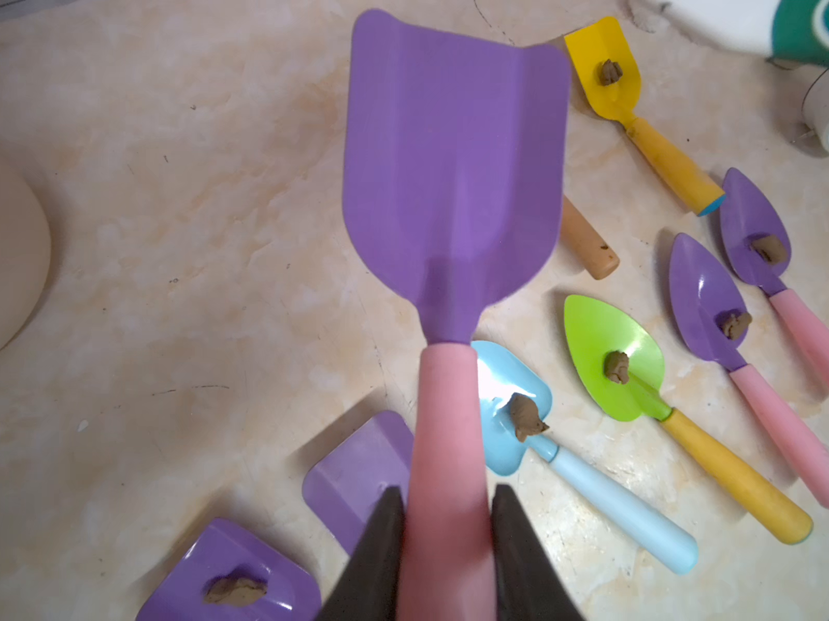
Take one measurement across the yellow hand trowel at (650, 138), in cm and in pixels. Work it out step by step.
True size ≈ 19.8 cm
Opposite edges: (582, 29), (698, 215)
Size in pixels = √((698 - 582)² + (215 - 29)²) = 219 px
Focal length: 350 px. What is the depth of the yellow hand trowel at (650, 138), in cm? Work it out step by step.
Distance = focal length · true size / size in pixels = 350 · 19.8 / 219 = 31.6 cm
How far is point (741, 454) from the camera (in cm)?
27.7
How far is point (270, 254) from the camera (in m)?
0.265
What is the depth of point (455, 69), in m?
0.115
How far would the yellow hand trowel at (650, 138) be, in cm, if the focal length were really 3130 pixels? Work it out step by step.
Distance = focal length · true size / size in pixels = 3130 · 19.8 / 219 = 283.0 cm
